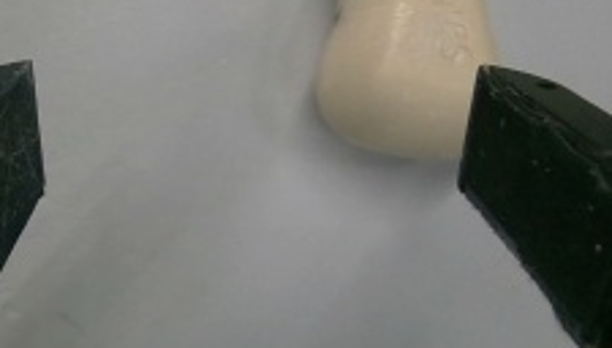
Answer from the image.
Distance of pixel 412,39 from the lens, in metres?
around 0.150 m
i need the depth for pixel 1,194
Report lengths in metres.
around 0.084 m
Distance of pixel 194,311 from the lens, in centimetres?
around 15.1 cm
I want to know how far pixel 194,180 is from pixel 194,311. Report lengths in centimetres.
around 3.4 cm
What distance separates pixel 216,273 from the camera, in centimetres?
around 15.4 cm
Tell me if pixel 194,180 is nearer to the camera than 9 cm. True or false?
false
